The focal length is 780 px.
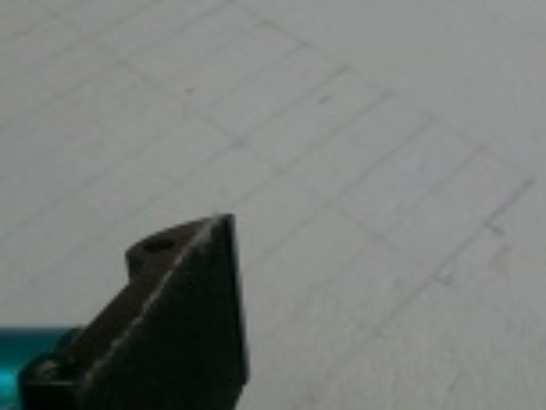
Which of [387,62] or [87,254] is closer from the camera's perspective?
[87,254]

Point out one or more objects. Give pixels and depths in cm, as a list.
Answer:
- bare gridded mat [437,37]: 27.6 cm

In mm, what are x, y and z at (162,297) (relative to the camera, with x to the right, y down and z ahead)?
(-11, 10, 85)

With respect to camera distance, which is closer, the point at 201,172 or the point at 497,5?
the point at 201,172

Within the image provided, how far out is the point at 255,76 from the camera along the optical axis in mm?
271

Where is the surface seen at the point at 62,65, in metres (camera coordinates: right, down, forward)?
(-0.069, -0.047, 0.285)

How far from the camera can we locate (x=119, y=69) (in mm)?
280

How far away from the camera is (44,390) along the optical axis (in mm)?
70

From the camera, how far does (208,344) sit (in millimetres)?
95

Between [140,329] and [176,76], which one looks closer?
[140,329]

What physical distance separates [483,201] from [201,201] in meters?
0.082

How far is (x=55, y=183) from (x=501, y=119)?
13.7 centimetres

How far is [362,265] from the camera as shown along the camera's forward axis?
213 millimetres

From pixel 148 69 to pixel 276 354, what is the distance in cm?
12.3

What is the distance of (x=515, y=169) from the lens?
0.229 metres

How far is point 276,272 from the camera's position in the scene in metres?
0.215

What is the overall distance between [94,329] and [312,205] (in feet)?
0.505

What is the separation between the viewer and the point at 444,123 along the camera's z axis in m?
0.246
